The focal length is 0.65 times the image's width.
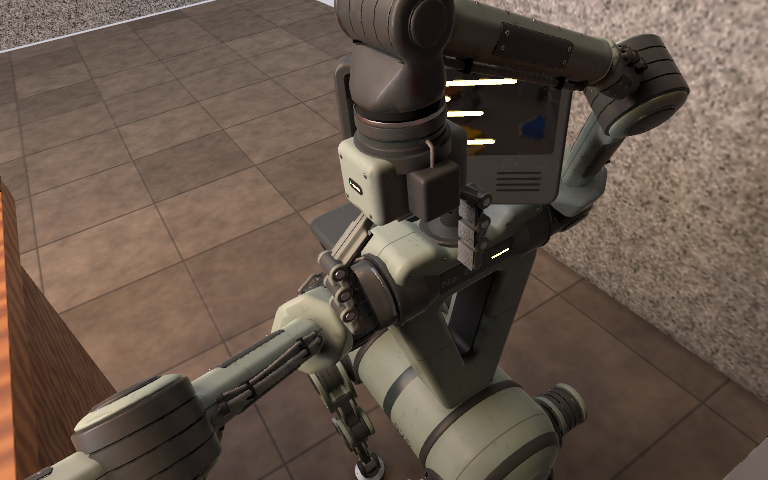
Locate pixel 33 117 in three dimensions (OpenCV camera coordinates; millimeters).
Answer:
(-2705, -945, 3915)

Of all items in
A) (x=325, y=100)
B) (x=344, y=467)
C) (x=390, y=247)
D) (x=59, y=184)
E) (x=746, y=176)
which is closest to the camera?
(x=390, y=247)

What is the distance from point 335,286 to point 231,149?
3.03 metres

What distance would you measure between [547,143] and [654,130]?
3.844 feet

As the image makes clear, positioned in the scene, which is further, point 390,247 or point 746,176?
point 746,176

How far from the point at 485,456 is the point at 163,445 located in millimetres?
692

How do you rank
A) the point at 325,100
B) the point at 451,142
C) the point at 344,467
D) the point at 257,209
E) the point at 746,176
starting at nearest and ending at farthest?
the point at 451,142, the point at 746,176, the point at 344,467, the point at 257,209, the point at 325,100

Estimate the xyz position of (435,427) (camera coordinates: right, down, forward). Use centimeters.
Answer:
(9.9, 35.9, 97.1)

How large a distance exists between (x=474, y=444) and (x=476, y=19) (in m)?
0.79

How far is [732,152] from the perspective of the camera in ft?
4.48

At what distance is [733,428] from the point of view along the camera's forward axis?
1.54 meters

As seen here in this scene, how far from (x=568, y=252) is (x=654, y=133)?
0.68m

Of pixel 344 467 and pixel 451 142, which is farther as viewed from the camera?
pixel 344 467

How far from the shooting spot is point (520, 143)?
579 millimetres

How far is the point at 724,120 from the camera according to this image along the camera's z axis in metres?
1.35

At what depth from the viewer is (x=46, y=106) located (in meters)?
4.06

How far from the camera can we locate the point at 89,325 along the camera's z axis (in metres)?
2.14

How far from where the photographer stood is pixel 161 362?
1952mm

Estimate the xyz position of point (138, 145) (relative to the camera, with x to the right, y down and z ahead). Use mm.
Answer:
(-1636, -630, 3380)

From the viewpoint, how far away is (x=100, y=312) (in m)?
2.19

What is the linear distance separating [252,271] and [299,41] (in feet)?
10.20

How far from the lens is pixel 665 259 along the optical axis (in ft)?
5.57

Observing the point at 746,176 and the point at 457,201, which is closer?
the point at 457,201
